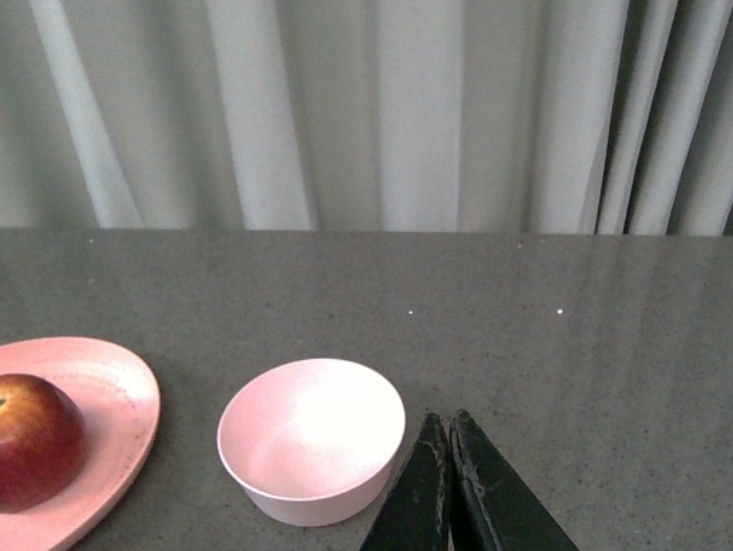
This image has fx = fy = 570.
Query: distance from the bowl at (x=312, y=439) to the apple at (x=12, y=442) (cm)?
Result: 18.6
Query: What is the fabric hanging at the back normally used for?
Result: It is a curtain, normally used to cover a window or block out light.
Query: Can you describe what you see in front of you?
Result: I see a pink bowl and a round reddish fruit on a pink plate, on a speckled grey surface with pale curtains behind and my dark gripper at the bottom.
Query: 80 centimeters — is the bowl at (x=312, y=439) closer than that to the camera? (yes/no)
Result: Yes.
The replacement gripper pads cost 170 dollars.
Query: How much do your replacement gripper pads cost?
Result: They cost 170 dollars.
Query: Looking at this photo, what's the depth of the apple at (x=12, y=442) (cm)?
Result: 34.8
